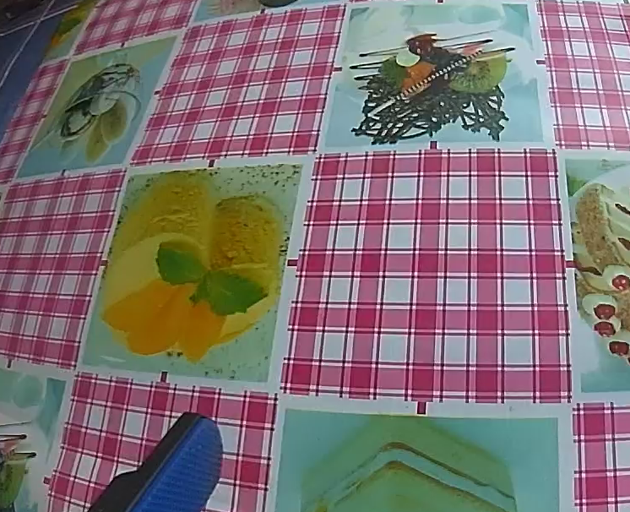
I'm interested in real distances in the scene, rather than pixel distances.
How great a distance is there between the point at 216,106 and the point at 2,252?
7.17 inches

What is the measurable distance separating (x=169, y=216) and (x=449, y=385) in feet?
0.573

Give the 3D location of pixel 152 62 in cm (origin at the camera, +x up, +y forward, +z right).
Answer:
(13.9, 35.3, -12.5)

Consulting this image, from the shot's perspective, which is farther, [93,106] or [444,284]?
[93,106]

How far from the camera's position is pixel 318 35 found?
0.313 m

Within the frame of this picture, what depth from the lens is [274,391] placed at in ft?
0.729

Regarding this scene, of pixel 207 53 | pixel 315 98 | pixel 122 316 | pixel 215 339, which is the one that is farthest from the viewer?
pixel 207 53

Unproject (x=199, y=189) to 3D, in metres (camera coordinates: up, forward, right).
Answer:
(0.036, 0.284, -0.065)

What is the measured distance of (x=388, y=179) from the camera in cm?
25.3

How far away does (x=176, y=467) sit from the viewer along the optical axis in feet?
0.306

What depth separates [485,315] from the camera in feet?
0.690

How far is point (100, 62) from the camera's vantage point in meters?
0.375

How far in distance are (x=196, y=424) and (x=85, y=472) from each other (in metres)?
0.174

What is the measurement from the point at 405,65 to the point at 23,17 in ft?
1.575

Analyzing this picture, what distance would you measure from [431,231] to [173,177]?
0.152 m

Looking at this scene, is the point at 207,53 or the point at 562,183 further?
the point at 207,53

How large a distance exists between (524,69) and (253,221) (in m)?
0.169

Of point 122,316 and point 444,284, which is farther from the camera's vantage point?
point 122,316

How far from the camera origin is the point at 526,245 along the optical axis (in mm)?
218

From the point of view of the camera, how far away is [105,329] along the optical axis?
264 millimetres

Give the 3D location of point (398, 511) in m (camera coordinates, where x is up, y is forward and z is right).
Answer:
(-0.100, 0.184, 0.029)

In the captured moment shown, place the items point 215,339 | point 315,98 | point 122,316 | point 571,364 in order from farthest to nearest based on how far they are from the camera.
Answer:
point 315,98, point 122,316, point 215,339, point 571,364

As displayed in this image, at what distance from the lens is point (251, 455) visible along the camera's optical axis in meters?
0.212
